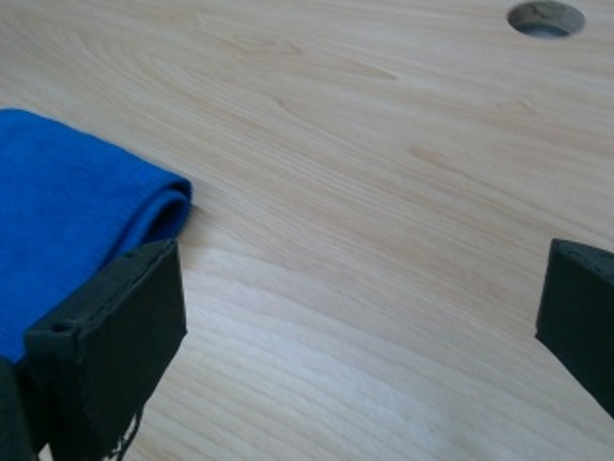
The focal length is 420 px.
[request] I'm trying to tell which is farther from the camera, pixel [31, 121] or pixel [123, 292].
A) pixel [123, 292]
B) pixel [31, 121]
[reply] B)
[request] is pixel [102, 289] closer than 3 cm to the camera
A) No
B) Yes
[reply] A)
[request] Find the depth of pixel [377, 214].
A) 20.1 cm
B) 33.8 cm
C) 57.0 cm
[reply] A)
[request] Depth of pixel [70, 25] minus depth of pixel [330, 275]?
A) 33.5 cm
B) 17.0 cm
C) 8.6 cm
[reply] B)
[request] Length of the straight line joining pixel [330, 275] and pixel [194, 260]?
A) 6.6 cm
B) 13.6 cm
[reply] A)
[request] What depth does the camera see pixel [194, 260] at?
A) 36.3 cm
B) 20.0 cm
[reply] B)
